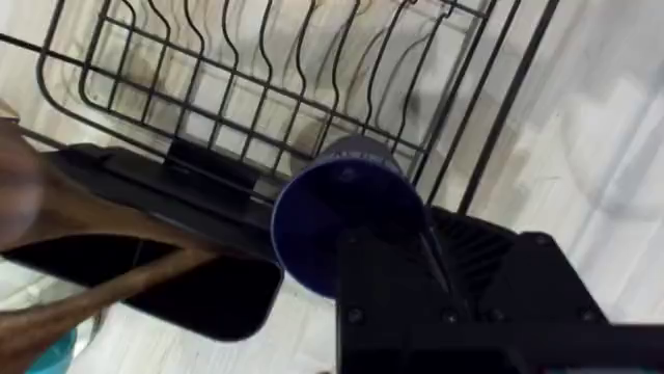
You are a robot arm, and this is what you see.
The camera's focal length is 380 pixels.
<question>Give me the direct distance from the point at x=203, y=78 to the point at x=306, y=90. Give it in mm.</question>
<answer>~84 millimeters</answer>
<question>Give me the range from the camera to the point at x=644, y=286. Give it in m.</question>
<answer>~0.330 meters</answer>
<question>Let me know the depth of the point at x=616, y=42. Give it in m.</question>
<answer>~0.308 meters</answer>
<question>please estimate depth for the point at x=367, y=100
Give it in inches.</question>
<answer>~12.1 inches</answer>
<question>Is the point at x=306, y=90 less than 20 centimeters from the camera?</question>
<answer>no</answer>
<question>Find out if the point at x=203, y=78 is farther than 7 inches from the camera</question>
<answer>yes</answer>
